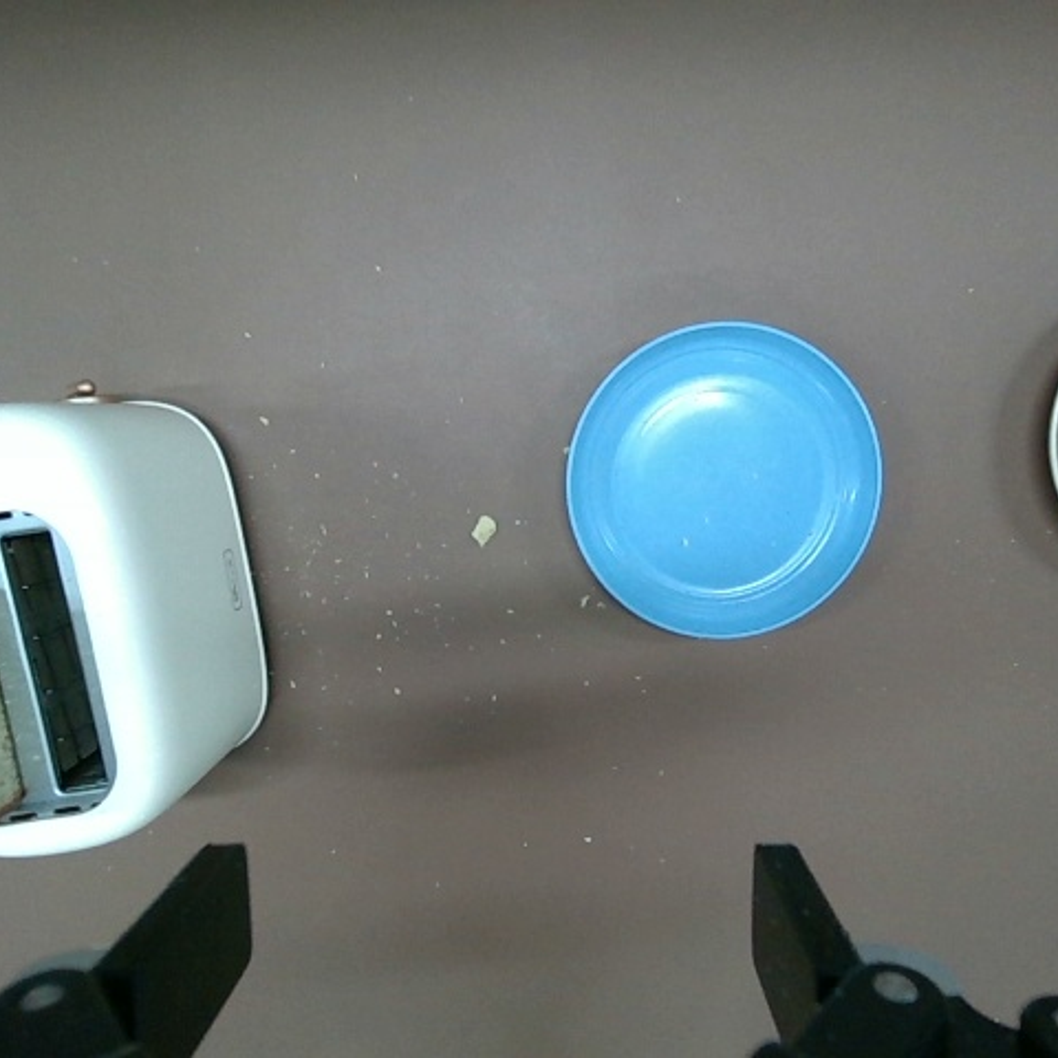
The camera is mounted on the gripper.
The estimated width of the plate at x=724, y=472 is 19.7 centimeters.
